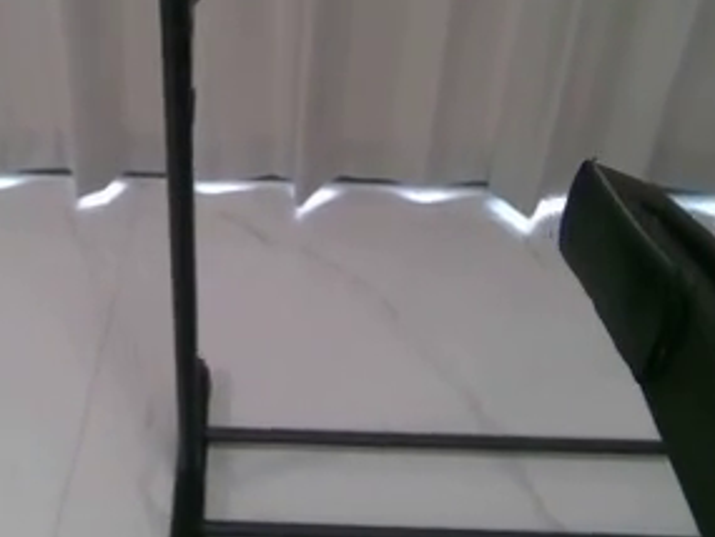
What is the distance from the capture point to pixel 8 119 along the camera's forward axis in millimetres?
1456

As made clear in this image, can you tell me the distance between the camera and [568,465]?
110.7 cm

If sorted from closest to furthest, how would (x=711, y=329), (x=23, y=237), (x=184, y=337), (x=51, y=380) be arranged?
(x=711, y=329) → (x=184, y=337) → (x=51, y=380) → (x=23, y=237)

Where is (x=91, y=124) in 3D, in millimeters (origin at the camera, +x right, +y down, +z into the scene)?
(-488, -266, 1427)

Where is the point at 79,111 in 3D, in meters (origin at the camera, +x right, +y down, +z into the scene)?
(-0.502, -0.284, 1.397)

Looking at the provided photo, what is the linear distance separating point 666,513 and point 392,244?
60.7 cm

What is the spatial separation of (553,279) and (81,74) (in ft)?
2.893

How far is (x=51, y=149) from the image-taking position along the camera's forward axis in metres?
1.501

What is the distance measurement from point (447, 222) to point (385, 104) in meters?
0.247

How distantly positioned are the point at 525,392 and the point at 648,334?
1041 millimetres

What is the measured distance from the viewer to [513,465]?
1.094 metres

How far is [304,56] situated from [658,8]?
572 millimetres

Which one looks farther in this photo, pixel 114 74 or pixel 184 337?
pixel 114 74

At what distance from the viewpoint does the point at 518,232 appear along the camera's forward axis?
156.1 centimetres

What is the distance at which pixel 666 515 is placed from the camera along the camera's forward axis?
1065 mm

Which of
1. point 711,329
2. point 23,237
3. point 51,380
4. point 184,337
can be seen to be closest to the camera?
point 711,329

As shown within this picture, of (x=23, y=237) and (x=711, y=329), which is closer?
(x=711, y=329)

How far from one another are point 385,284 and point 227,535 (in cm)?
56.1

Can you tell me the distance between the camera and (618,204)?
0.214 m

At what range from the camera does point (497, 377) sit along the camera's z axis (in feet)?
4.048

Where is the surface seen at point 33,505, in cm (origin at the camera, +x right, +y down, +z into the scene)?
(-38.4, 28.5, 93.1)

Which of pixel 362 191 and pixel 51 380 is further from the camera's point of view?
pixel 362 191

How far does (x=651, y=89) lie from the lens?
147.2 cm
